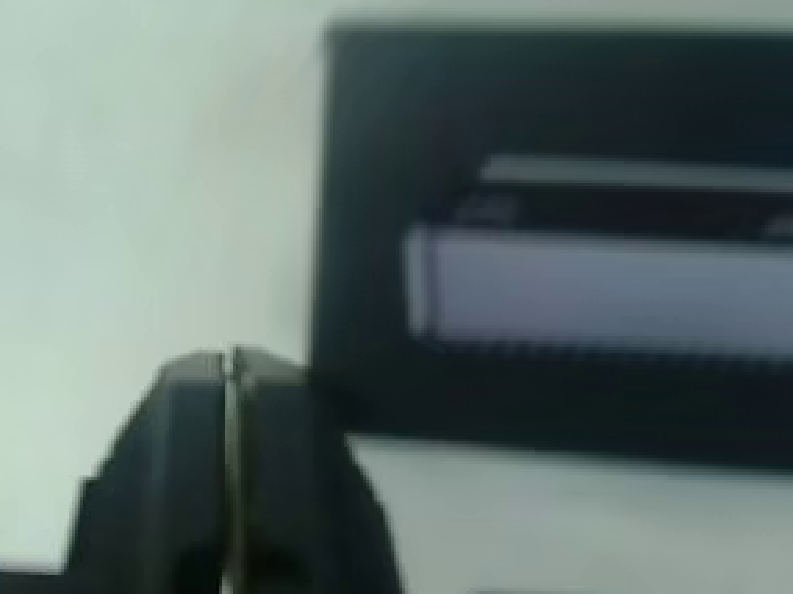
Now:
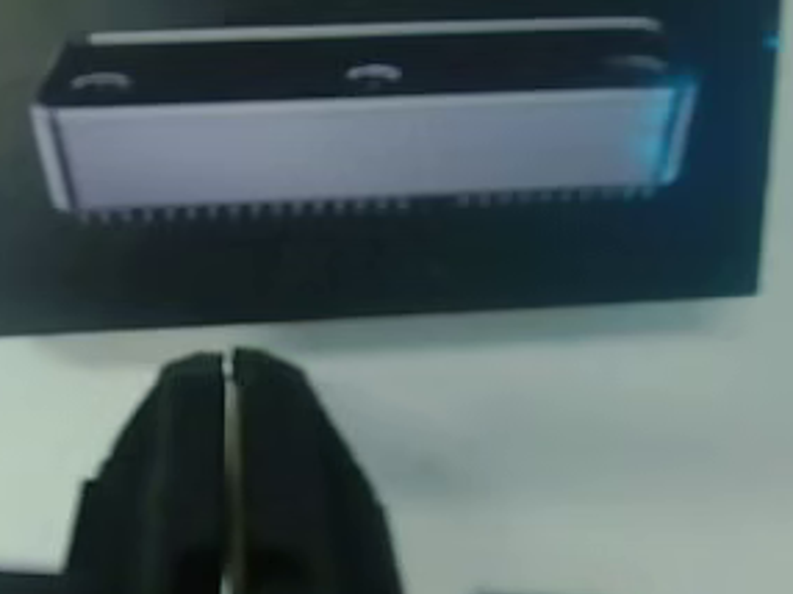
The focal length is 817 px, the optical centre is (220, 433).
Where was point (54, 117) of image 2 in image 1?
[430, 240]
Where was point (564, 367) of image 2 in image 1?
out of view
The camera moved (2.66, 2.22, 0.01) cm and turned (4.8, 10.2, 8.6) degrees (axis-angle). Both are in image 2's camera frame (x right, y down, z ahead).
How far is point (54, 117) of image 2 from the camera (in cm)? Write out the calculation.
In image 1: (430, 240)
Lens distortion: small
With the camera's turn undone = (430, 240) rotated by (-4.8, -10.2, -8.6) degrees = (254, 298)
Disparity in x = 254 − 54 = 200 px
Pixels from centre = 254 − 220 = 34 px
Depth = (focal length × move right − pixels from centre × move ahead) / disparity = (817 × 2.66 − 34 × 0.01) / 200 = (2173.22 − 0.34) / 200 = 2172.88 / 200 = 10.9 cm
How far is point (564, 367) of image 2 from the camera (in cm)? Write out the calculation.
In image 1: out of view, so can't triangulate
Depth ≈ 14.3 cm
